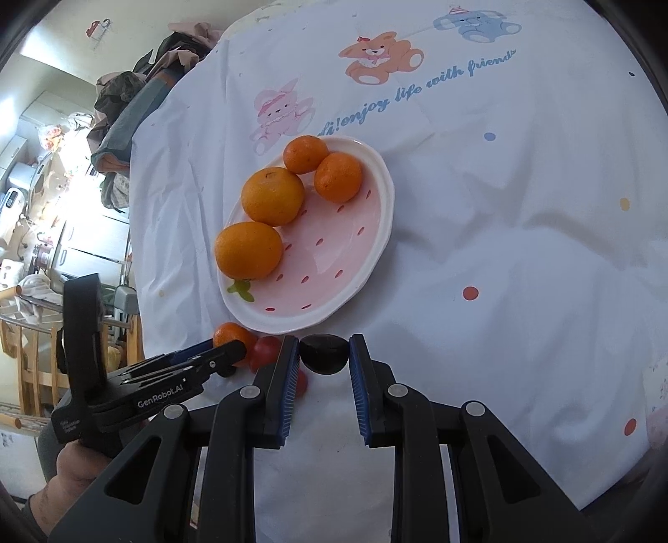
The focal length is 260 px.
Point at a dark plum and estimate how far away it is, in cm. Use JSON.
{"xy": [325, 353], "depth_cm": 12.2}
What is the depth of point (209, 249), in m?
0.305
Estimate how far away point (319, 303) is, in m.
0.199
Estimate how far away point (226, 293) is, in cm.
24.6
